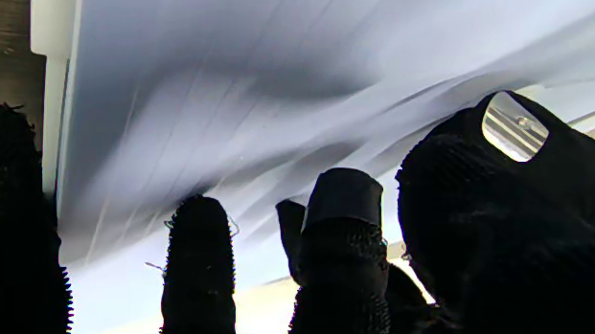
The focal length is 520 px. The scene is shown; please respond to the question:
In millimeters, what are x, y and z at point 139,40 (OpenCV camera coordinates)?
(-23, -19, 73)

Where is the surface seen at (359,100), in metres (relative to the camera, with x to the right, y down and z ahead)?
(0.014, -0.017, 0.134)

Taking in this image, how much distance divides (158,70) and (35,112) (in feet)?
0.159

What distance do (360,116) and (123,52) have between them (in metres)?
0.083

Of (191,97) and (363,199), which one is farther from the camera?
(363,199)

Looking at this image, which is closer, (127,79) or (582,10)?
(127,79)

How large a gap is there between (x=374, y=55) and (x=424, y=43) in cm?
1.2

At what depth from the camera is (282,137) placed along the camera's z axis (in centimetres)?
13.7

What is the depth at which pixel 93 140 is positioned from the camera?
0.092 m

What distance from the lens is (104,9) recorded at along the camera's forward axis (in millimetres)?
64

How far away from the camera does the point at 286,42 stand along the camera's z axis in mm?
93

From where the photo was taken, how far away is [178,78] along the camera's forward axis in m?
0.088

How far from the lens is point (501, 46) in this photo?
137 millimetres

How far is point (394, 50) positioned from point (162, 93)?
5.2 cm

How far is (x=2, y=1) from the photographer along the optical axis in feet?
0.265

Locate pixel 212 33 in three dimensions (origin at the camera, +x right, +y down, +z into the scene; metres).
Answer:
(-0.013, -0.021, 0.081)

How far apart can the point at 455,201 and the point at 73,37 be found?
0.058 metres

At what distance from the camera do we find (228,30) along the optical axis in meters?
0.082

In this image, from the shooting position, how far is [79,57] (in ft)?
0.229
